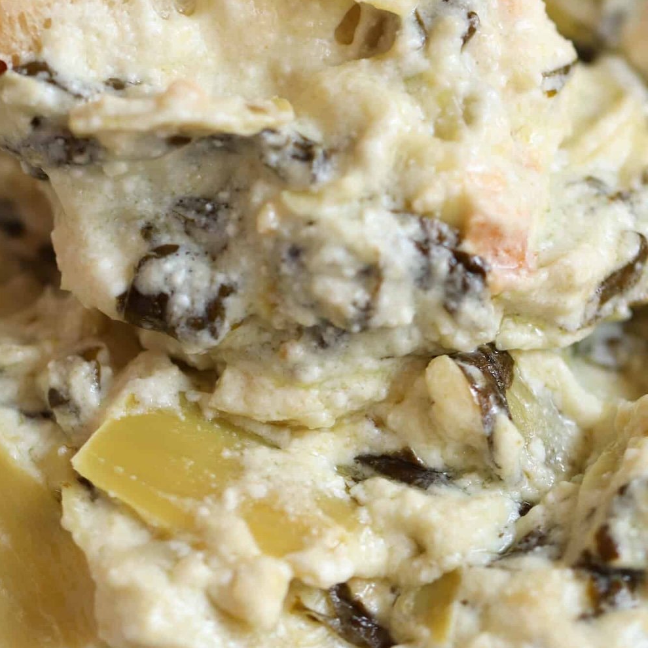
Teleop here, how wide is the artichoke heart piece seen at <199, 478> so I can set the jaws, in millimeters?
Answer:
It's about 9 millimeters across.
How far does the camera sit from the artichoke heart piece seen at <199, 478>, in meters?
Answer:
It's roughly 0.144 meters from the lens.
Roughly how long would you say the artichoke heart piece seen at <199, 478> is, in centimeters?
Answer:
I'd put the artichoke heart piece seen at <199, 478> at 2.1 centimeters.
